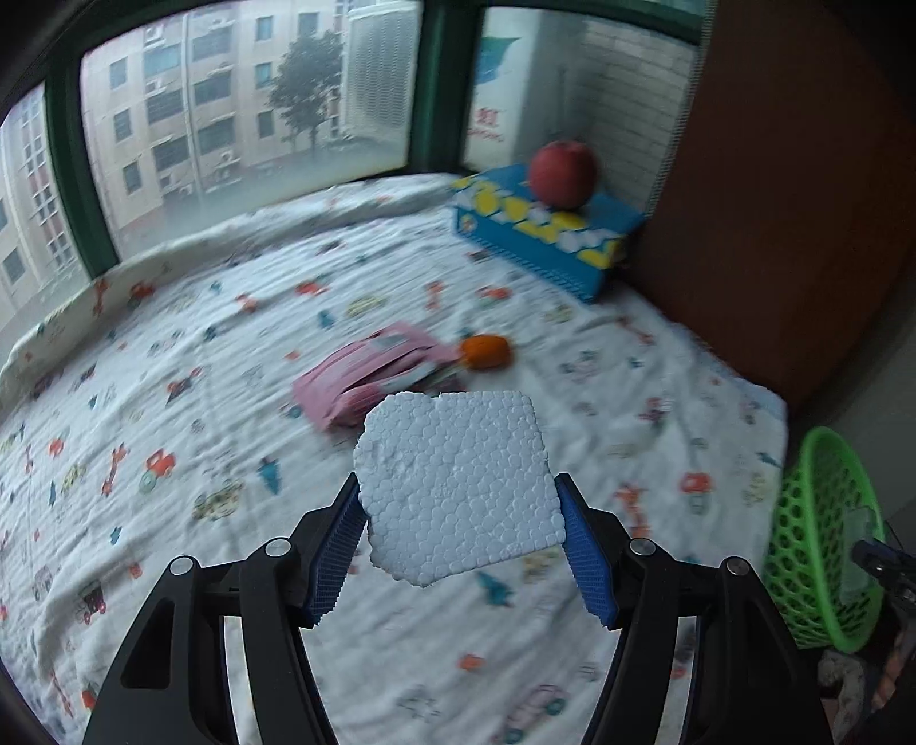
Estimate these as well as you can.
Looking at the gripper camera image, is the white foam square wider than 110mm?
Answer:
No.
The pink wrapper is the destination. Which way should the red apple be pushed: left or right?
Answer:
Left.
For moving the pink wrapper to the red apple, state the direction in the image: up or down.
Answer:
Up.
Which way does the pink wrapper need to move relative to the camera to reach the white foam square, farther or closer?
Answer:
Closer.
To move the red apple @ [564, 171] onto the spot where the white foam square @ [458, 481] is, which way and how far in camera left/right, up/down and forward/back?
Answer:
Left: 117mm, down: 267mm, back: 209mm.
